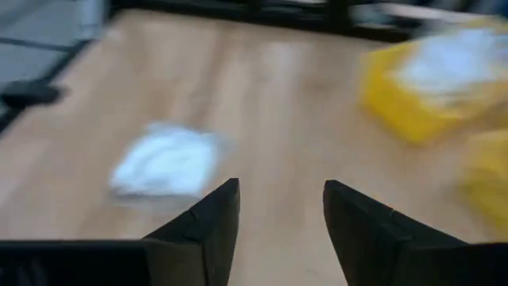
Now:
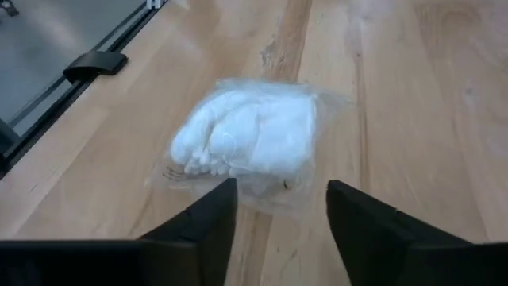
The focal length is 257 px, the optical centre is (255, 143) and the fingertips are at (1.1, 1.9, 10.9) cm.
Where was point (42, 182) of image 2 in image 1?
out of view
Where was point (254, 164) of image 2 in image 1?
[170, 189]
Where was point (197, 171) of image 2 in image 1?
[135, 194]
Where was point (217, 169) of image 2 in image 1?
[148, 191]
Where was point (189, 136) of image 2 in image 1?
[130, 168]
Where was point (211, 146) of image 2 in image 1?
[143, 176]
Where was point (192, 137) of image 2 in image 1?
[132, 169]
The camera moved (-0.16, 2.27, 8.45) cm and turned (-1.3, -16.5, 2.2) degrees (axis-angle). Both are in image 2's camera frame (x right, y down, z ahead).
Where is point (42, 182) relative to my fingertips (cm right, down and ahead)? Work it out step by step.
Same point in image 1: out of view, so can't triangulate
Depth by eye: about 16.4 cm
Right of the camera: about -13.8 cm
Down from the camera: about 2.5 cm
From the fingertips = (right, down, depth) - fingertips = (-13.8, 2.5, 16.4) - (1.1, 1.9, 10.9) = (-14.9, 0.6, 5.5) cm
Between the fingers? no
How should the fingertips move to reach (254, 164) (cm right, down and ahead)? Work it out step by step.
Same point in image 1: (170, 189)
Lens distortion: small
With the camera's turn undone = (170, 189) rotated by (1.3, 16.5, -2.2) degrees = (249, 183)
Shift in y = 183 - 164 = 19 px
Pixels from centre = 183 - 143 = 40 px
Depth = (focal length * move down - pixels from centre * move ahead) / shift = (257 * 2.27 - 40 * 8.45) / 19 = (583.39 - 338) / 19 = 245.39 / 19 = 12.9 cm
Right of the camera = (x - centre x) * depth / focal length = (254 - 255) * 12.9 / 257 = -0.1 cm
Down from the camera = (y - centre y) * depth / focal length = (164 - 143) * 12.9 / 257 = 1.1 cm
From the fingertips = (right, down, depth) - fingertips = (-0.1, 1.1, 12.9) - (1.1, 1.9, 10.9) = (-1.2, -0.8, 2.0) cm
Between the fingers? no
